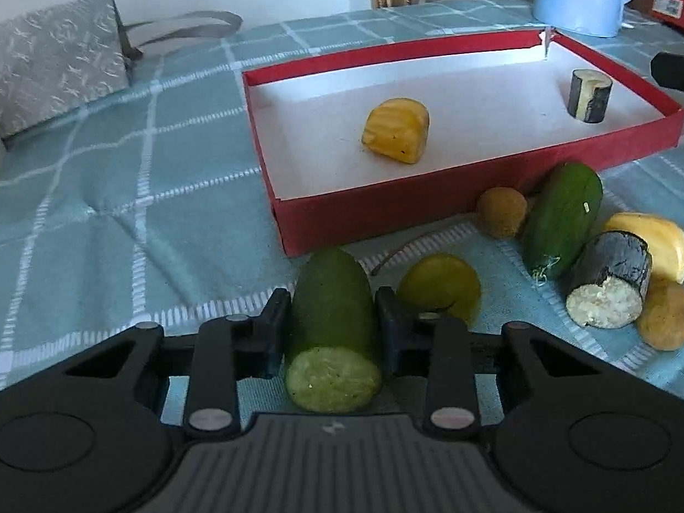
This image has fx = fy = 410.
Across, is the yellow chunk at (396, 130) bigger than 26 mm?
Yes.

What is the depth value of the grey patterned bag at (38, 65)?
Roughly 357 mm.

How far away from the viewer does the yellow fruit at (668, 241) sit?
Roughly 140 mm.

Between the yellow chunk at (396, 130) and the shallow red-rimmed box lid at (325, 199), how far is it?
Roughly 86 mm.

